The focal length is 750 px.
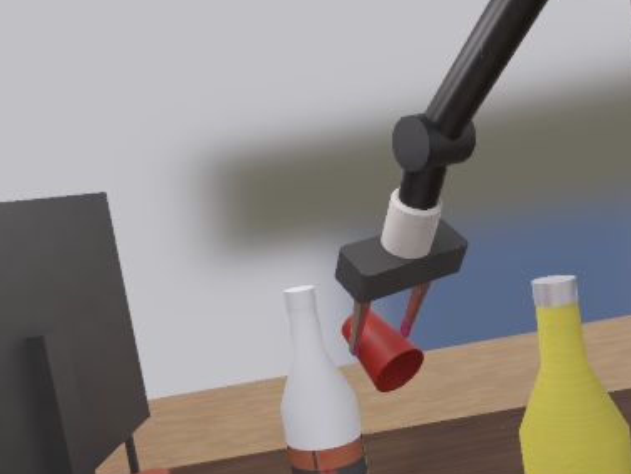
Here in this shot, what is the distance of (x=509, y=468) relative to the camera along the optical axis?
0.963 meters

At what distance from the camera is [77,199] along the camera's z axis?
105.3 cm

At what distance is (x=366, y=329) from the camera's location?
922 mm

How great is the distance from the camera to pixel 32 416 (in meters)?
0.837

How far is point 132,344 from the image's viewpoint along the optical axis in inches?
45.74

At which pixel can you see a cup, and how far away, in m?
(384, 349), 0.893 m
